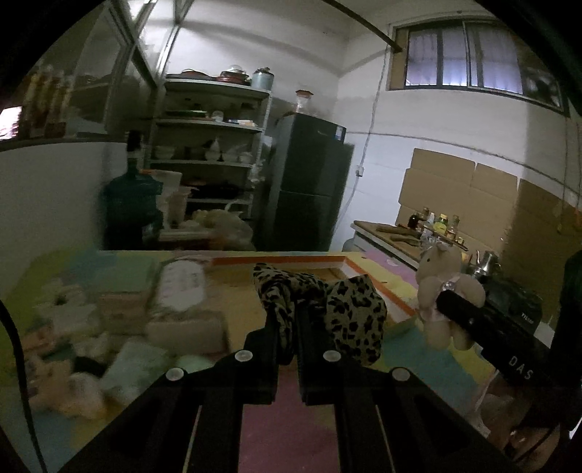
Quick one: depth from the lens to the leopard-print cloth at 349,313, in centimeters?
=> 12.4 cm, roughly.
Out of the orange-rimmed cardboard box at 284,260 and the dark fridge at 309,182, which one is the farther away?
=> I think the dark fridge.
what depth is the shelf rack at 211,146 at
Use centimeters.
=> Approximately 173.9 cm.
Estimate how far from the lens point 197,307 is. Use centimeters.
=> Estimated at 22.3 cm.
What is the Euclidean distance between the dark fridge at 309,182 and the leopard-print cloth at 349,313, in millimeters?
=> It's about 2003 mm.
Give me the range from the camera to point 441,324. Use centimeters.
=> 14.4 cm or so.
